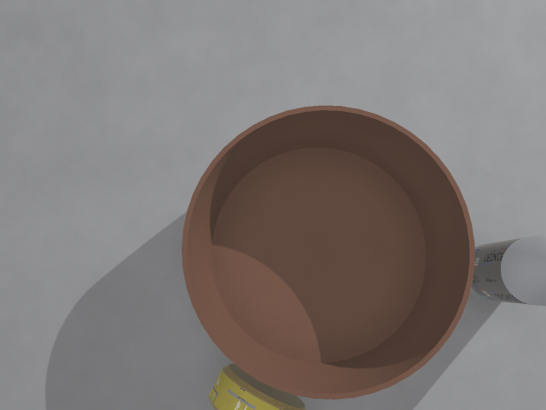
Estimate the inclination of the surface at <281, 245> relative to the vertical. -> 90°
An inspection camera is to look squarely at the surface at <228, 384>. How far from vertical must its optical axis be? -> 49°
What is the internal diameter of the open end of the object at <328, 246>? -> 23.3 centimeters
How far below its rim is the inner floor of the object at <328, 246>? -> 9.0 centimeters
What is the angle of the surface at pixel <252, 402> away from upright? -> 80°
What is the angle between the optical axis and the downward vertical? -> 8°
